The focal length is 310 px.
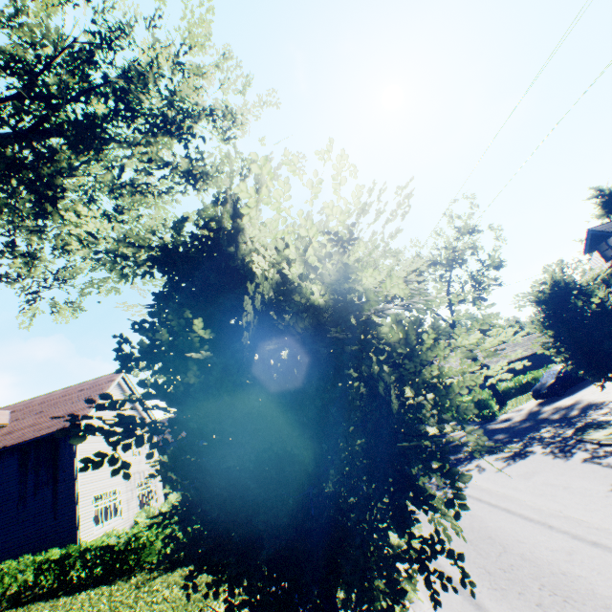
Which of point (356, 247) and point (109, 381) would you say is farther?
point (109, 381)

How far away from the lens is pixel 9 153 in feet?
16.5

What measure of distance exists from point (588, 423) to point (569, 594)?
11912 mm

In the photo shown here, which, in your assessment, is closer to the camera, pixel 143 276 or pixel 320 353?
pixel 320 353

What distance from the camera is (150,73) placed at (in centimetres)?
633

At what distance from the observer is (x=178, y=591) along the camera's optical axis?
1002cm

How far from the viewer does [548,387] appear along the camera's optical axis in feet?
69.3

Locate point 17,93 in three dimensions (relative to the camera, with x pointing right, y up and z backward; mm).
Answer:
(-5211, 3846, -5531)

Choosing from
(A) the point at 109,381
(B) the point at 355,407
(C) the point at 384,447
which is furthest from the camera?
(A) the point at 109,381

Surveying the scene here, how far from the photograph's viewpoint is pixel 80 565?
12992 millimetres

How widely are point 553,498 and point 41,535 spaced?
24.0 meters

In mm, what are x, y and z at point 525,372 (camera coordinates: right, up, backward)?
(25998, -7873, -36250)

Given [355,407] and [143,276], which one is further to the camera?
[143,276]

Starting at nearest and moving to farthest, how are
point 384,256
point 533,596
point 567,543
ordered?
point 384,256
point 533,596
point 567,543

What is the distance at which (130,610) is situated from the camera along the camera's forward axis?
9312 millimetres

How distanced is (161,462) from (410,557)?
288 cm

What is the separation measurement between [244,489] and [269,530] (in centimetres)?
34

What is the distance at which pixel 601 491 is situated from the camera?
7.82m

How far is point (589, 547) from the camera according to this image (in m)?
5.94

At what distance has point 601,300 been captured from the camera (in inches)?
399

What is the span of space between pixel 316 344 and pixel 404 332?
987 millimetres

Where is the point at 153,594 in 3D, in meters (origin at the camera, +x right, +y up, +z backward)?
(-5.03, -9.52, -10.10)

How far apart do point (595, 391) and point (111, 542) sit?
2675cm
